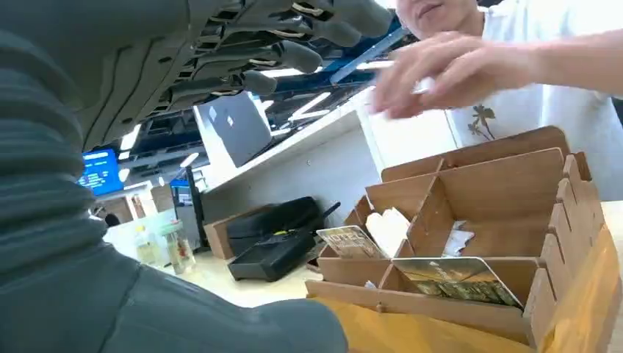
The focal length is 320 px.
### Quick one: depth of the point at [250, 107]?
around 26.9 inches

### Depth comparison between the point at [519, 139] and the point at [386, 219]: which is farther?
the point at [386, 219]

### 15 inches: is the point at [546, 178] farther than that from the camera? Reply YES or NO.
NO

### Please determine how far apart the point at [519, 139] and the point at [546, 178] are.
around 1.7 inches

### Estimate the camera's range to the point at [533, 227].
around 9.1 inches

